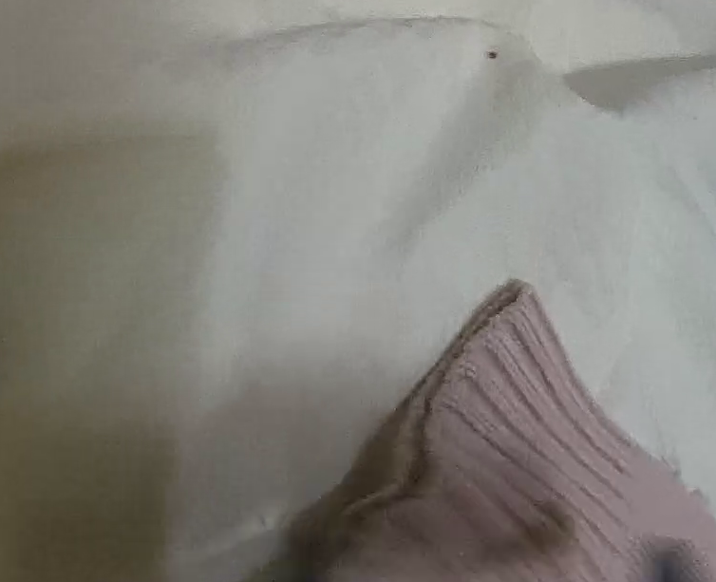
Which is farther out, the point at 58,489 or the point at 437,124?
the point at 437,124
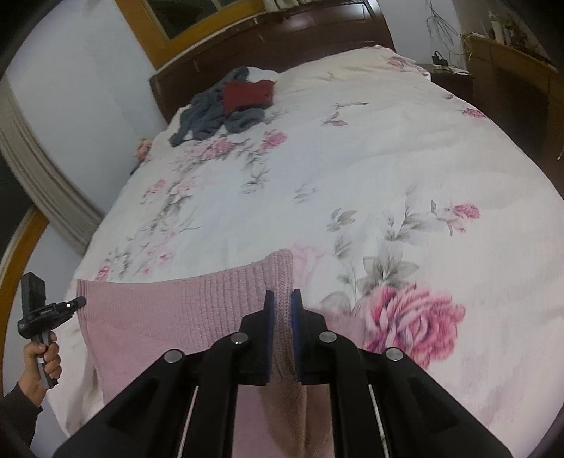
Which is farther out, the point at 123,230 or the point at 415,199?
the point at 123,230
